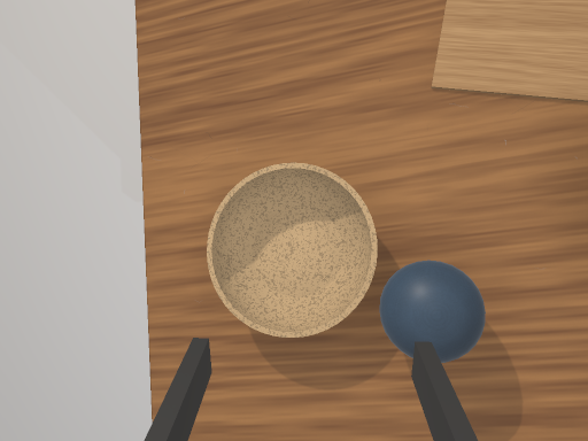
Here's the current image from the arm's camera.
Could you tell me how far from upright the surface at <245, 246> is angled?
56°
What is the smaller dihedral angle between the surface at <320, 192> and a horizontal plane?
43°
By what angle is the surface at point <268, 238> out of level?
0°
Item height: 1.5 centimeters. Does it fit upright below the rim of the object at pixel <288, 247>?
yep
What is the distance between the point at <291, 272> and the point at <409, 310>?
9.1 centimeters
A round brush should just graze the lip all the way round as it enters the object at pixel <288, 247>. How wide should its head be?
10.2 centimeters
